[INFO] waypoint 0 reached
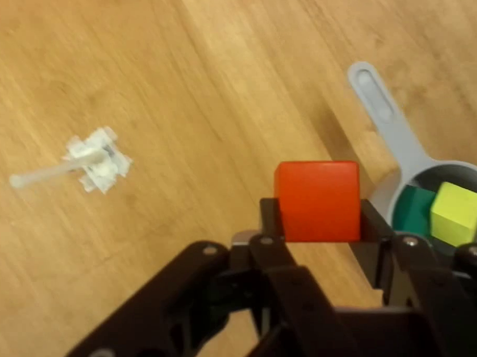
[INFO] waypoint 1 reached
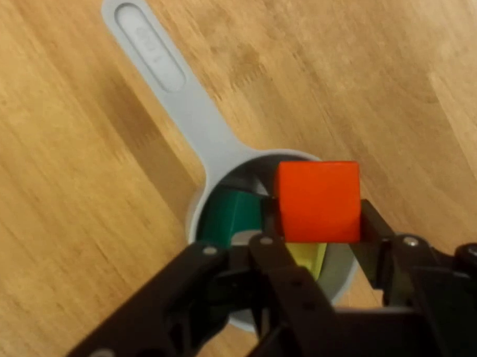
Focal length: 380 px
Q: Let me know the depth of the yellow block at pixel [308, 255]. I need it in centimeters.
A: About 17.8 centimetres.
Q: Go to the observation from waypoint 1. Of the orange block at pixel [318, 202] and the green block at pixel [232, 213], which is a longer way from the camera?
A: The green block is the farther one.
